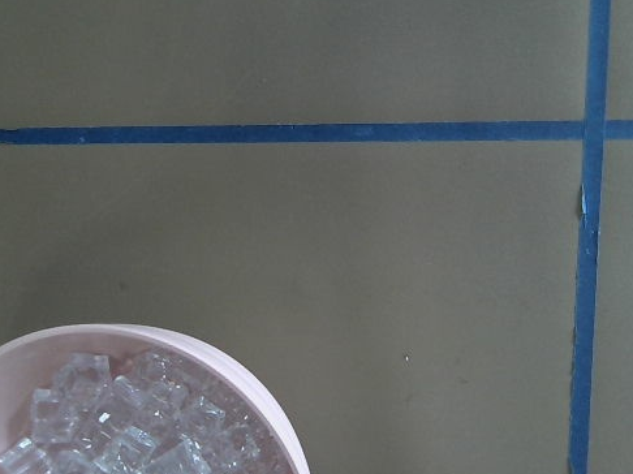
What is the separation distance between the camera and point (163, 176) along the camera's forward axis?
358mm

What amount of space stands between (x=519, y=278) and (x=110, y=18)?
0.278m

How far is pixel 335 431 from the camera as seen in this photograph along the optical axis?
353mm

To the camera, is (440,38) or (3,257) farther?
(3,257)

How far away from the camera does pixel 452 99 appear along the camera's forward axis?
33.2 centimetres

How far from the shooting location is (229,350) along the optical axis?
358 millimetres

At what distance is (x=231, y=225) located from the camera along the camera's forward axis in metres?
0.354

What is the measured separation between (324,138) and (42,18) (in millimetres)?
186

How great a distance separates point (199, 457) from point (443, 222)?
0.601 ft

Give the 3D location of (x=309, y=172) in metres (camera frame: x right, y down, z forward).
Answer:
(-0.004, -0.037, 0.345)

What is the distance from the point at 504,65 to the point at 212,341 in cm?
22.7

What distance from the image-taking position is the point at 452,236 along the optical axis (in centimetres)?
33.6

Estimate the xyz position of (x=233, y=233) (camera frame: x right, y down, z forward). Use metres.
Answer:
(-0.049, -0.002, 0.354)

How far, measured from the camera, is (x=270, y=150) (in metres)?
0.348

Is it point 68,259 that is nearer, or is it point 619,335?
point 619,335

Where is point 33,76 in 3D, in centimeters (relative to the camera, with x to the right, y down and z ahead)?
(-17.1, -9.7, 36.5)

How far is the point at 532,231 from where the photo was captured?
1.084 feet

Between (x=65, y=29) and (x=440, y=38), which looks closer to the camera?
(x=440, y=38)

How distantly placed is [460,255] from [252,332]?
12.9 cm

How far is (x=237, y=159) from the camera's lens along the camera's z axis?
351 millimetres

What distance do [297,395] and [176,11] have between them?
23.5 centimetres
